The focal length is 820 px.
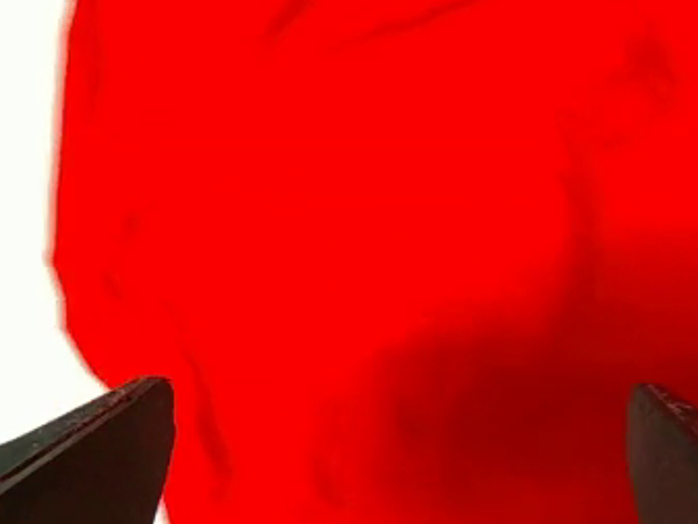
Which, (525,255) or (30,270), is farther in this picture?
(30,270)

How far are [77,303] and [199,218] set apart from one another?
6.4cm

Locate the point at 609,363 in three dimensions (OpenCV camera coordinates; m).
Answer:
(0.078, 0.030, 0.235)

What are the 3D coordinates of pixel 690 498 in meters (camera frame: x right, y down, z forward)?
(0.047, 0.032, 0.106)

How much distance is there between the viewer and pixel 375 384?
0.882ft

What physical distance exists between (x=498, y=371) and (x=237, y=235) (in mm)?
100

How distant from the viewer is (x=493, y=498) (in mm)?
255

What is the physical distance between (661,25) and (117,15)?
18.0cm

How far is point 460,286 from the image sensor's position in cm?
25.2

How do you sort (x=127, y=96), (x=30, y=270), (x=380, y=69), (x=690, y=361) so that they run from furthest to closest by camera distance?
1. (x=30, y=270)
2. (x=127, y=96)
3. (x=380, y=69)
4. (x=690, y=361)

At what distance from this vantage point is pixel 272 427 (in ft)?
0.943

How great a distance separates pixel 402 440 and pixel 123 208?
5.06 inches

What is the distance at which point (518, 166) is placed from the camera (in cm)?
24.1

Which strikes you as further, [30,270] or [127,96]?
[30,270]

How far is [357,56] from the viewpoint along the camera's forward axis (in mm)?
259

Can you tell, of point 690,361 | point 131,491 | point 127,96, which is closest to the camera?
point 131,491

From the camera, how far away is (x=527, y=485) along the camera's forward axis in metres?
0.249

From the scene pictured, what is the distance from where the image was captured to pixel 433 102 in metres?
0.250

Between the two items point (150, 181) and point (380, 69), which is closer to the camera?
point (380, 69)

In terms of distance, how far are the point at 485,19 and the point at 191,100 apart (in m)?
0.102

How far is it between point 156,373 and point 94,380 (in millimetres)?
32

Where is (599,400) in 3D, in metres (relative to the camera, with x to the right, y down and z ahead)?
(0.075, 0.042, 0.237)

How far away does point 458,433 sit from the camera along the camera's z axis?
0.258 metres
